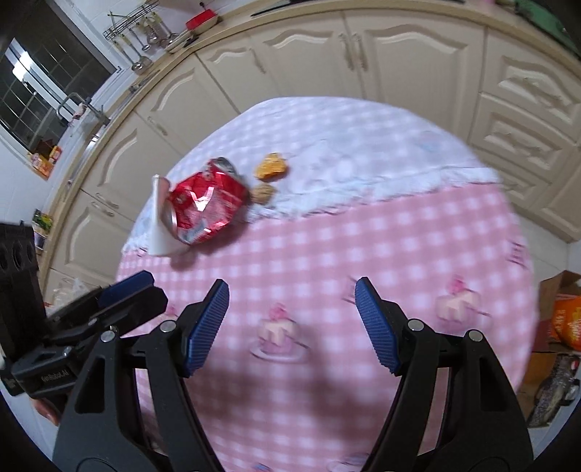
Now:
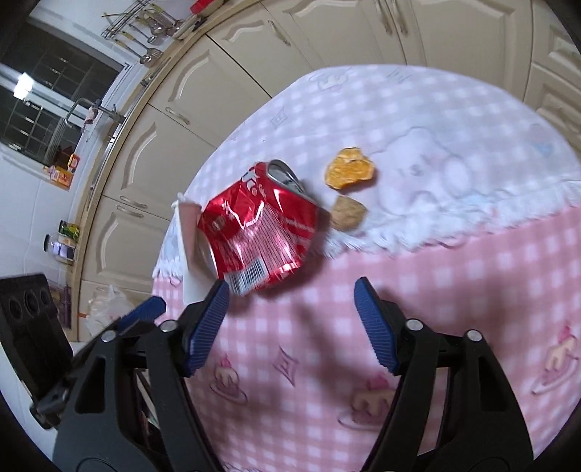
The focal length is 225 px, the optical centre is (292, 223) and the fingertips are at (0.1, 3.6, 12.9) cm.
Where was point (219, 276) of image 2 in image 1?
[176, 230]
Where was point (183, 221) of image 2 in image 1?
[158, 188]
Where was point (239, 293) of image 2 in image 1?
[186, 241]
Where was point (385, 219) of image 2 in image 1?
[288, 197]
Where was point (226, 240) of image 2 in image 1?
[184, 209]
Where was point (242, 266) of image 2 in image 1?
[192, 226]
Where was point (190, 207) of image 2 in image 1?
[165, 182]
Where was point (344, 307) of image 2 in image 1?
[257, 256]
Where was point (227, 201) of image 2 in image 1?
[189, 184]
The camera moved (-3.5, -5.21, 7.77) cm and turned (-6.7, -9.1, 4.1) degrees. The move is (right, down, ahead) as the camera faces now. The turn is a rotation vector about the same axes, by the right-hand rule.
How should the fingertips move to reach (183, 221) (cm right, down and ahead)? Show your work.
Match in image 1: (158, 188)
Lens distortion: too large to triangulate
Estimated depth ~ 14.6 cm
Right of the camera ~ -7.7 cm
Down from the camera ~ -0.1 cm
Offset = (right, down, depth) - fingertips = (-7.7, -0.1, 14.6) - (0.1, 3.6, 12.9) = (-7.8, -3.7, 1.7) cm
Between the fingers? no
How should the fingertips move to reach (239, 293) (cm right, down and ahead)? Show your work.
Match in image 1: (186, 241)
Lens distortion: small
Corrected for the turn = (186, 241) rotated by (6.7, 9.1, -4.1) degrees = (228, 220)
Shift in y = 220 - 293 = -73 px
Pixels from centre = 220 - 223 = -3 px
Depth = (focal length * move down - pixels from centre * move ahead) / shift = (225 * (-5.21) - (-3) * 7.77) / (-73) = (-1172.25 - (-23.31)) / (-73) = -1148.94 / (-73) = 15.7 cm
Right of the camera ~ -4.0 cm
Down from the camera ~ 5.2 cm
Offset = (right, down, depth) - fingertips = (-4.0, 5.2, 15.7) - (0.1, 3.6, 12.9) = (-4.1, 1.6, 2.8) cm
Between the fingers? no
